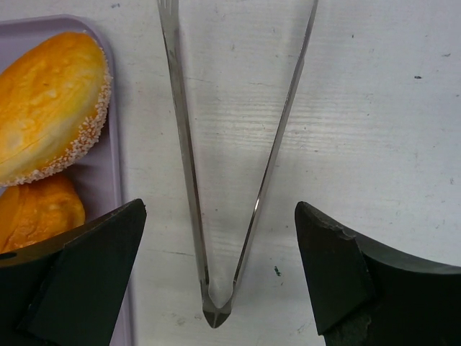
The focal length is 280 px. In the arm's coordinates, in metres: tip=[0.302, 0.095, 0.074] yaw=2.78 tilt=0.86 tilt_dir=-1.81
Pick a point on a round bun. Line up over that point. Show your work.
Round bun: pixel (55, 89)
Spot straight below the gripper: (234, 196)
Offset right in the picture ≈ -0.099 m
Offset up in the picture ≈ 0.067 m
Picture right, in the arm's axes = (cos(yaw), sin(yaw)) = (cos(2.78), sin(2.78)) = (-0.935, 0.354)
Picture up, in the arm's axes = (-sin(yaw), cos(yaw)) = (-0.354, -0.935)
Move = offset right × picture right + offset up × picture up = -0.099 × (-0.935, 0.354) + 0.067 × (-0.354, -0.935) = (0.069, -0.098) m
Goal = tip + move = (0.302, 0.095) + (0.069, -0.098) = (0.371, -0.003) m
Distance to move = √(0.069² + (-0.098)²) = 0.120 m
Lined up to begin with (within 0.02 m)? 0.120 ≥ 0.02, so no
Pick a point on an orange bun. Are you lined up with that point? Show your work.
Orange bun: pixel (42, 209)
Spot straight below the gripper: (234, 196)
Offset right in the picture ≈ -0.108 m
Offset up in the picture ≈ -0.003 m
Picture right, in the arm's axes = (cos(yaw), sin(yaw)) = (cos(2.78), sin(2.78)) = (-0.935, 0.354)
Picture up, in the arm's axes = (-sin(yaw), cos(yaw)) = (-0.354, -0.935)
Move = offset right × picture right + offset up × picture up = -0.108 × (-0.935, 0.354) + (-0.003) × (-0.354, -0.935) = (0.102, -0.035) m
Goal = tip + move = (0.302, 0.095) + (0.102, -0.035) = (0.404, 0.060) m
Distance to move = √(0.102² + (-0.035)²) = 0.108 m
Lined up (within 0.02 m)? 0.108 ≥ 0.02, so no
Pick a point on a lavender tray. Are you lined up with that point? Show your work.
Lavender tray: pixel (95, 176)
Spot straight below the gripper: (234, 196)
Offset right in the picture ≈ -0.110 m
Offset up in the picture ≈ 0.015 m
Picture right, in the arm's axes = (cos(yaw), sin(yaw)) = (cos(2.78), sin(2.78)) = (-0.935, 0.354)
Picture up, in the arm's axes = (-sin(yaw), cos(yaw)) = (-0.354, -0.935)
Move = offset right × picture right + offset up × picture up = -0.110 × (-0.935, 0.354) + 0.015 × (-0.354, -0.935) = (0.098, -0.053) m
Goal = tip + move = (0.302, 0.095) + (0.098, -0.053) = (0.400, 0.042) m
Distance to move = √(0.098² + (-0.053)²) = 0.111 m
Lined up (within 0.02 m)? 0.111 ≥ 0.02, so no
